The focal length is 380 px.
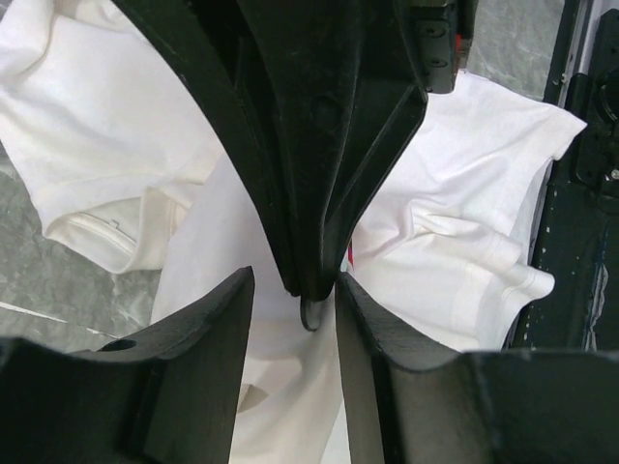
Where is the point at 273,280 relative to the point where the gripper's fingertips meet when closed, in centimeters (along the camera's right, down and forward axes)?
(-1.1, 0.5, 3.3)

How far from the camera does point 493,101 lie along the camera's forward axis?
329mm

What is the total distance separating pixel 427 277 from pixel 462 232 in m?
0.048

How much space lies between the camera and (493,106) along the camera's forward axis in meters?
0.332

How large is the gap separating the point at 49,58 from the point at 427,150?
0.308m

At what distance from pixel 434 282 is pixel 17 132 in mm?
337

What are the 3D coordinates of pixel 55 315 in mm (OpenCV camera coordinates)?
(-183, 59, 272)

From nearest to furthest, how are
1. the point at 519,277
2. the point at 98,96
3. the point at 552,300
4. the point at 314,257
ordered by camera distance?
the point at 314,257, the point at 98,96, the point at 519,277, the point at 552,300

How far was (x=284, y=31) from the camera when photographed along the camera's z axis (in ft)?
0.217

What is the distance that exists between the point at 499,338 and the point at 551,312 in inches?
2.20

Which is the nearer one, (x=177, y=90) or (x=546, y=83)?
(x=177, y=90)

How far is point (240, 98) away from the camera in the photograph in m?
0.085

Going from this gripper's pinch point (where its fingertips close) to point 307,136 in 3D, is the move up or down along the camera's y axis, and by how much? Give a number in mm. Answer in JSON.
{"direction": "up", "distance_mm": 40}

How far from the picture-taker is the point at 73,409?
43mm

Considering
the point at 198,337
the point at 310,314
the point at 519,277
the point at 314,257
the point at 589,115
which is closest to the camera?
the point at 198,337

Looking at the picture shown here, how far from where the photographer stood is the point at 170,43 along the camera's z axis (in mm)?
78

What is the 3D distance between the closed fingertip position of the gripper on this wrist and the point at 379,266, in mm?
178

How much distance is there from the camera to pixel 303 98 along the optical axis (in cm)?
7.9

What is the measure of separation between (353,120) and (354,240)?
197 mm

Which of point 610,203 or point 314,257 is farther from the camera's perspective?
point 610,203

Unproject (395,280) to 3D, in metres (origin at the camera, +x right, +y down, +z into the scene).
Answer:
(0.073, 0.039, 0.317)

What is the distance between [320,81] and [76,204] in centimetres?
25.5

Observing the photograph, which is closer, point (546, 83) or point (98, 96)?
point (98, 96)

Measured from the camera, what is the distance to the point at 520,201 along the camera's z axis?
0.355 meters

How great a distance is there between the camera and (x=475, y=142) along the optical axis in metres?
0.344

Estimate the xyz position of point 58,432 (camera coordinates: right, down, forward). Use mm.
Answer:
(-27, 22, 41)

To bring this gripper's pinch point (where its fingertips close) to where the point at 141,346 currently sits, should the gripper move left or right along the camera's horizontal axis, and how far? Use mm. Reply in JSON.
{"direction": "left", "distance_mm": 27}
